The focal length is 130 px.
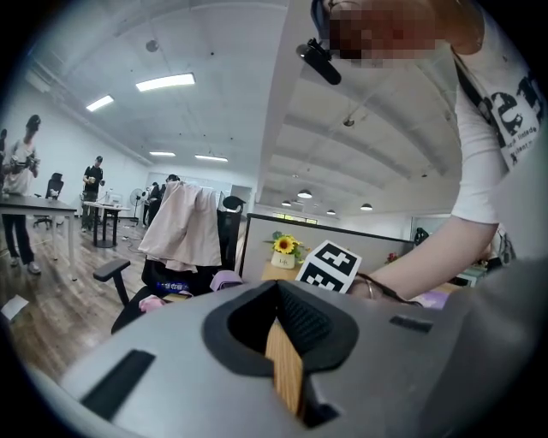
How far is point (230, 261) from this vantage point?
0.82 m

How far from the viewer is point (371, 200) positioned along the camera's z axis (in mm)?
5534

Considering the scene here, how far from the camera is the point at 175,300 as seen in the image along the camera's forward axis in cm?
48.9

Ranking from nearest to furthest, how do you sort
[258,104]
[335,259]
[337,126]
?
[335,259] → [258,104] → [337,126]

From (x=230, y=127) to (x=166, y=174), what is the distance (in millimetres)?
3718

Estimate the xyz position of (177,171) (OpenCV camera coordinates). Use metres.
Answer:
(-4.181, -1.986, 4.618)

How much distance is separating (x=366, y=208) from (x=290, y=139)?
4.17 metres

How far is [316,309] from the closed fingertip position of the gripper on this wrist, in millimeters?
50

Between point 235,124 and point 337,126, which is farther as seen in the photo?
point 235,124

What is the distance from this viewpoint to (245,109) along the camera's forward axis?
8.636ft

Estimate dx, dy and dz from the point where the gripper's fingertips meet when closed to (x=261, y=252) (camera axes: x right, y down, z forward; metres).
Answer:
(-0.084, 0.153, 0.622)

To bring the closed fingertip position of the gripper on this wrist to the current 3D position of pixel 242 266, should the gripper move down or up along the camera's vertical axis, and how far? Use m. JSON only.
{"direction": "down", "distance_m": 0.233}

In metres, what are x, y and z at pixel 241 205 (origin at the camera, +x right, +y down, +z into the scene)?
(-0.368, -0.128, 1.378)

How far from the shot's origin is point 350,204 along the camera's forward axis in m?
6.30

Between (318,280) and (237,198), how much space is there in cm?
128.0

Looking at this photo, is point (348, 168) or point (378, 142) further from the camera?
point (348, 168)

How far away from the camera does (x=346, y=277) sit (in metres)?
0.13

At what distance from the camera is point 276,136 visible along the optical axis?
5.349 ft

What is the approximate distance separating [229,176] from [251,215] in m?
4.90

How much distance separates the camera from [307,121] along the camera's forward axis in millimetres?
2939

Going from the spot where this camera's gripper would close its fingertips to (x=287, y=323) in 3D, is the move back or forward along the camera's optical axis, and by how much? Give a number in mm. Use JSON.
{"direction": "back", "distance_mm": 24}

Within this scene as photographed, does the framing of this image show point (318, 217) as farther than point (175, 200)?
Yes

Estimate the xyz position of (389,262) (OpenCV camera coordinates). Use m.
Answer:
(0.760, 0.298, 0.664)

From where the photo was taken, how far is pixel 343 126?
273.6 cm

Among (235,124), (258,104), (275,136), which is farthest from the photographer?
(235,124)

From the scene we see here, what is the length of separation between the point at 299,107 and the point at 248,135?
1.83 m

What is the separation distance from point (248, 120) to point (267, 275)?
3.88 m
